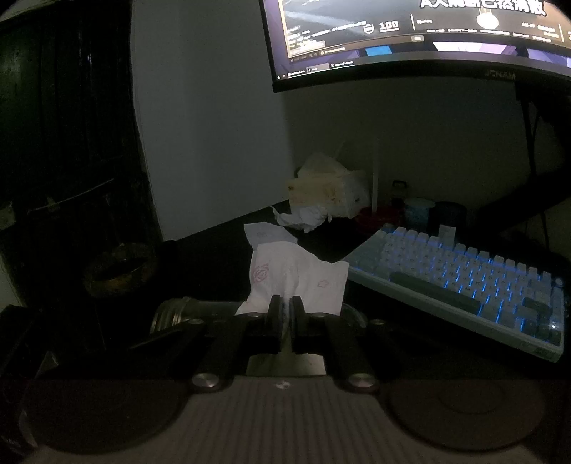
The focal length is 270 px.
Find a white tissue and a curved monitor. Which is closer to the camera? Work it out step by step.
White tissue: pixel (258, 232), depth ≈ 46.1 cm
Curved monitor: pixel (318, 41), depth ≈ 31.3 cm
Comparison: 31.3 < 46.1
Closer to the camera: curved monitor
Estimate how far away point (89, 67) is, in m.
0.84
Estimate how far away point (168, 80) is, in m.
1.08
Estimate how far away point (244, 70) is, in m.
0.88
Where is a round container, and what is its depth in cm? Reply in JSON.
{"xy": [417, 208], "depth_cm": 45.9}
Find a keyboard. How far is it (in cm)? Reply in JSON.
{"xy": [498, 298], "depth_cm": 23.3}
